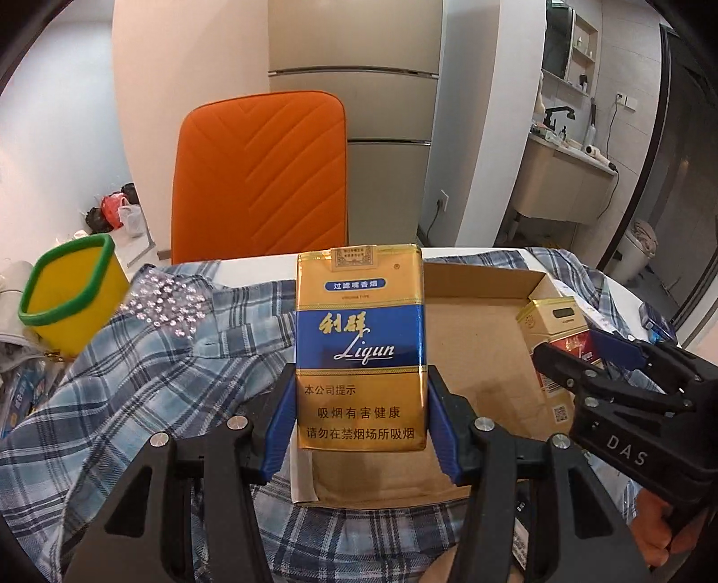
For this image, determine the depth of point (200, 203). In cm, please.

It's 44.5 cm away.

which is nearer, point (506, 307) or point (262, 248)

Pretty sure it's point (506, 307).

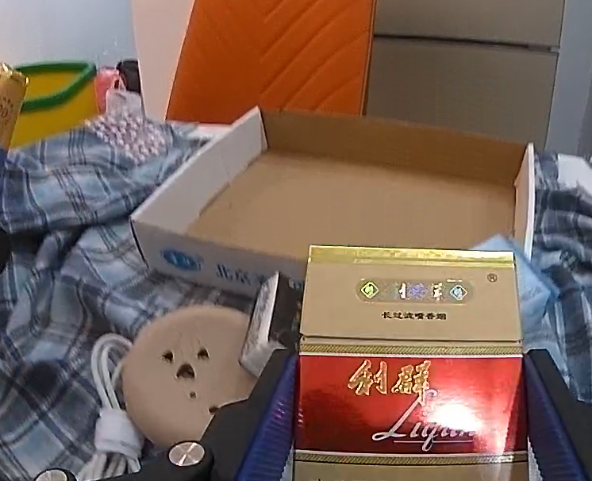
For this image, determine the depth of point (179, 101). In cm, please.

It's 79.8 cm away.

which is nearer, point (433, 428) or point (144, 186)

Pretty sure it's point (433, 428).

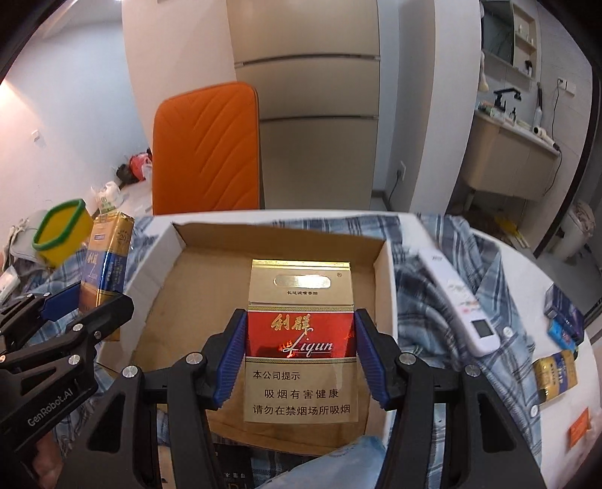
For this image, determine the depth of point (443, 147). In cm, please.

It's 82.8 cm away.

which is nearer, point (378, 62) or point (298, 295)

Pretty sure it's point (298, 295).

